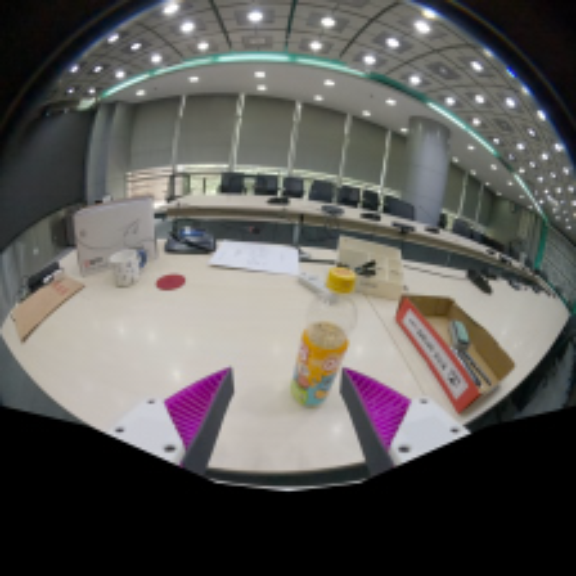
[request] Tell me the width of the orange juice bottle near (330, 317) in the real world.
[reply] 51 millimeters
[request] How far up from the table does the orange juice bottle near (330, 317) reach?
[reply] 211 millimeters
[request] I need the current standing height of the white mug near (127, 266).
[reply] 84 millimeters
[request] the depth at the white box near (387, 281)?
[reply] 620 millimeters
